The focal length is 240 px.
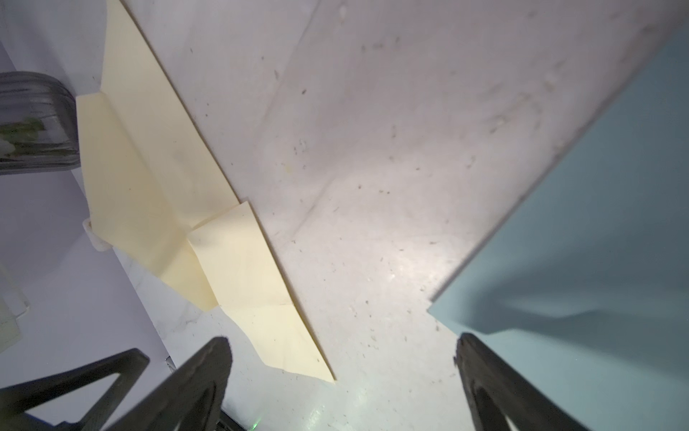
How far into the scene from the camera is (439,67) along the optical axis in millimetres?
81

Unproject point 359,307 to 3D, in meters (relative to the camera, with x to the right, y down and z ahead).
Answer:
(0.011, 0.054, 0.144)

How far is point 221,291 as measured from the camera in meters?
0.24

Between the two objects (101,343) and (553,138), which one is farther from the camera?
(101,343)

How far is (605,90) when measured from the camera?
0.209 ft

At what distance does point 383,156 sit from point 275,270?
118 millimetres

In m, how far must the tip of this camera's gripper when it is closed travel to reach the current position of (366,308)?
0.05

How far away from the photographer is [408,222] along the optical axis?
0.352ft

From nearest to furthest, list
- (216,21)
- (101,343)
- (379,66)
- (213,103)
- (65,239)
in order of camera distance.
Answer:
(379,66)
(216,21)
(213,103)
(65,239)
(101,343)

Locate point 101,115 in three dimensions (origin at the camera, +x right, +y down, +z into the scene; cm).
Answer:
(-21.7, -8.0, 21.8)

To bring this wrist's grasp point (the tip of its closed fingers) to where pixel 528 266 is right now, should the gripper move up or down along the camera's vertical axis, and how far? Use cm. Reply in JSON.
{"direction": "up", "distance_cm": 3.2}

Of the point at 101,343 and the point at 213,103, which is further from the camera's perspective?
the point at 101,343

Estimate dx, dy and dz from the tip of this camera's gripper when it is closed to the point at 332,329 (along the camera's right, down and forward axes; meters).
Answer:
(-0.006, 0.026, 0.072)

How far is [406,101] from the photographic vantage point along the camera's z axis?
0.09m

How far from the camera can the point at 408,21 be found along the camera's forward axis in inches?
3.19

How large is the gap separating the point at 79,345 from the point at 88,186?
0.47 m

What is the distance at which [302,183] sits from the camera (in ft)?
0.44

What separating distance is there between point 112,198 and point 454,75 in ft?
0.92

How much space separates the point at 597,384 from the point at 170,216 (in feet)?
1.02

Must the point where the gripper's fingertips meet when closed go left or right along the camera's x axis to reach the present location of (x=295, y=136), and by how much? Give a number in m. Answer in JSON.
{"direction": "left", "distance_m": 0.024}

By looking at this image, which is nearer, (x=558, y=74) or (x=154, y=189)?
(x=558, y=74)

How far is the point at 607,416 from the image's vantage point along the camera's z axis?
92 mm

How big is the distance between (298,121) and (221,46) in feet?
0.20

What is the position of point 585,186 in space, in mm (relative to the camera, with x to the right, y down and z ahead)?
(74, -7, 72)

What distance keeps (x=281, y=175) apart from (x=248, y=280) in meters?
0.11

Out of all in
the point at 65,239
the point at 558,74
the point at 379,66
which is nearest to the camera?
the point at 558,74

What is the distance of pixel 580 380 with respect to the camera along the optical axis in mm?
92
